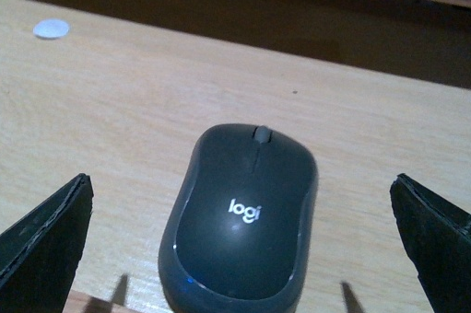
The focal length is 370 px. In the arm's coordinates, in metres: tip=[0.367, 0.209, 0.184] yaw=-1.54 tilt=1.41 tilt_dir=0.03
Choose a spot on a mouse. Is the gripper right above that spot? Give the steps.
Mouse: at (241, 223)
Where the gripper would land: (223, 260)
Error right in the picture: about 0.005 m
Error up in the picture: about 0.012 m
Picture right, in the arm's axes = (cos(yaw), sin(yaw)) = (cos(-1.54), sin(-1.54)) = (0.031, -1.000)
Picture up, in the arm's axes = (-sin(yaw), cos(yaw)) = (1.000, 0.031)
Move = error right * picture right + error up * picture up = 0.005 * (0.031, -1.000) + 0.012 * (1.000, 0.031) = (0.012, -0.005) m
Target = tip + move = (0.367, 0.209) + (0.012, -0.005) = (0.379, 0.204) m
Length of the move = sqrt(0.012^2 + (-0.005)^2) = 0.013 m
Lined up (within 0.02 m)? 0.013 < 0.02, so yes
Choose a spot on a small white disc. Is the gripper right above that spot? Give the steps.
Small white disc: at (52, 29)
Where the gripper would land: (223, 260)
Error right in the picture: about -0.119 m
Error up in the picture: about 0.175 m
Picture right, in the arm's axes = (cos(yaw), sin(yaw)) = (cos(-1.54), sin(-1.54)) = (0.031, -1.000)
Picture up, in the arm's axes = (-sin(yaw), cos(yaw)) = (1.000, 0.031)
Move = error right * picture right + error up * picture up = -0.119 * (0.031, -1.000) + 0.175 * (1.000, 0.031) = (0.171, 0.124) m
Target = tip + move = (0.367, 0.209) + (0.171, 0.124) = (0.538, 0.333) m
Length of the move = sqrt(0.171^2 + 0.124^2) = 0.211 m
Lined up (within 0.02 m)? 0.211 >= 0.02, so no
